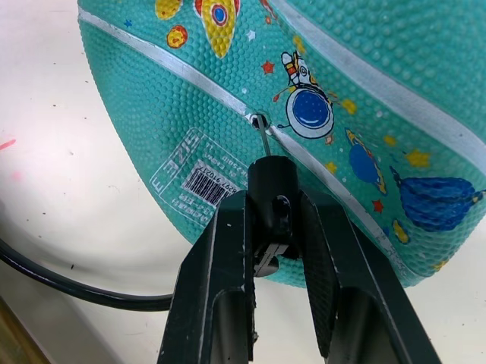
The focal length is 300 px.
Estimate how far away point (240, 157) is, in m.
0.125
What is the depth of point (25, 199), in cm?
18.6
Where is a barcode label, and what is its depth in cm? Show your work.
Position in the image: (205, 182)
Edge pixels: (203, 198), (219, 173)
Span in pixels = sqrt((219 - 203)^2 + (198 - 173)^2) = 30 px
Physical span: about 1.3 cm
Depth = focal length * physical span / span in pixels = 300 * 1.3 / 30 = 13.0 cm
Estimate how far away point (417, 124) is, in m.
0.070
